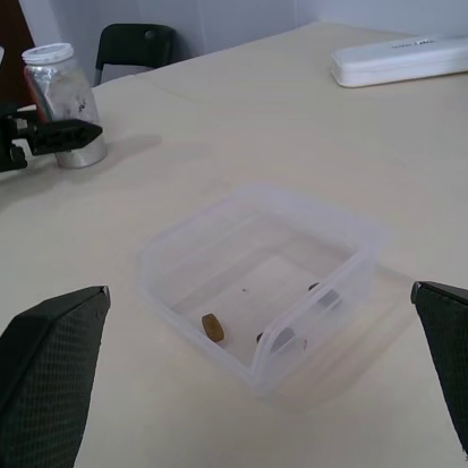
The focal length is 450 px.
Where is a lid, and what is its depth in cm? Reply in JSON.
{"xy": [57, 52], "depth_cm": 40.1}
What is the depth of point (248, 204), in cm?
33.8
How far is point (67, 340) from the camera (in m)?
0.076
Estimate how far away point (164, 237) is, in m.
0.320
